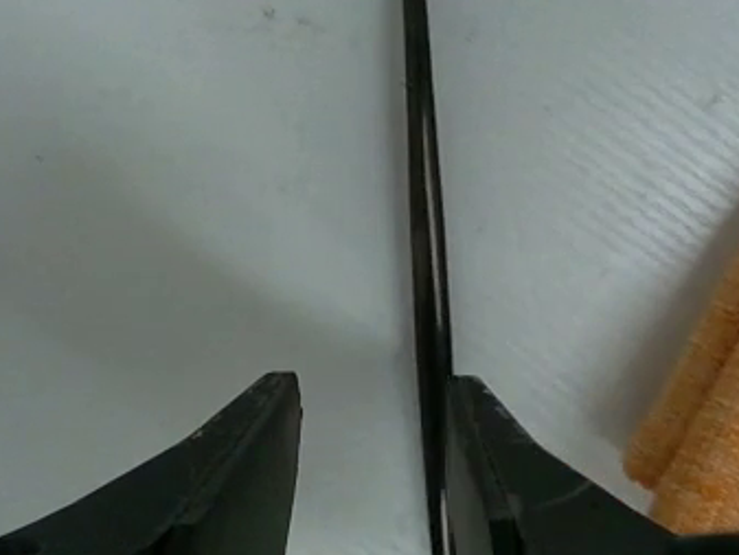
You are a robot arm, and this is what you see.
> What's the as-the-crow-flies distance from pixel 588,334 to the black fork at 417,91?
6.0 cm
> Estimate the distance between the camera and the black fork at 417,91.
16.6 cm
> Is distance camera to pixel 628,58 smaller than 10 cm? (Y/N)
N
